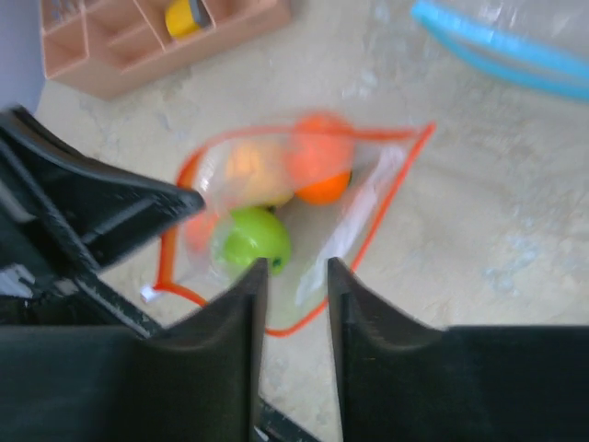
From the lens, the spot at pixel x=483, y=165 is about 35 cm away.
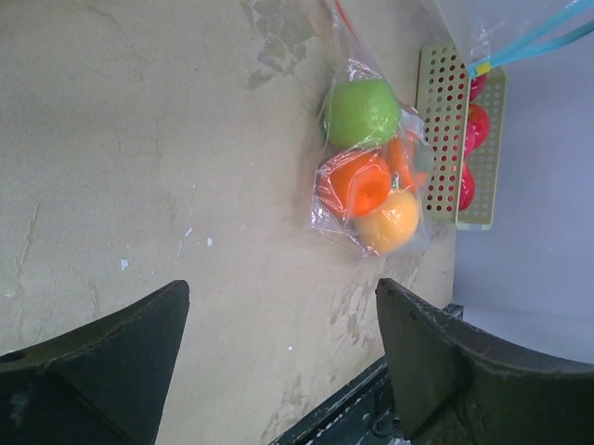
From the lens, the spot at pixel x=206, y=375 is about 31 cm away.
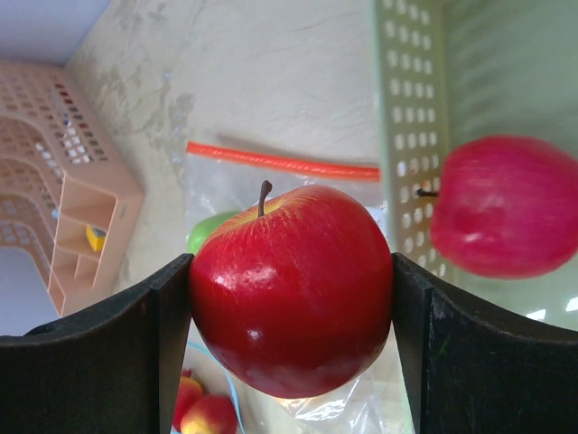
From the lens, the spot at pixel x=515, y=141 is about 18 cm away.
